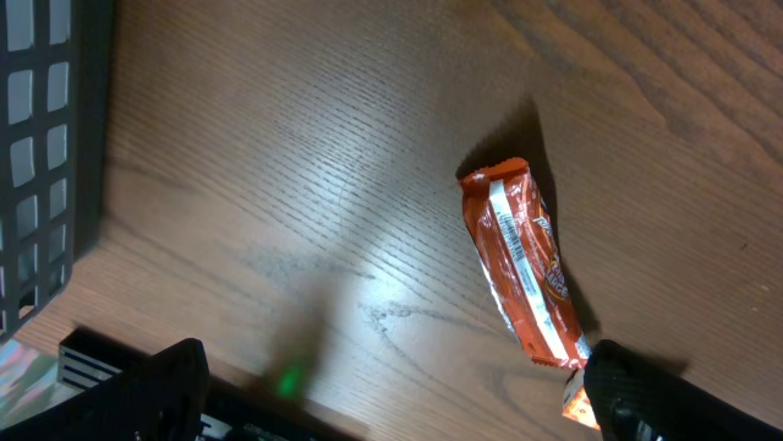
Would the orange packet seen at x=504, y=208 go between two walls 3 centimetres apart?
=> No.
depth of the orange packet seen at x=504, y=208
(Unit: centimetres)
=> 23.4 centimetres.
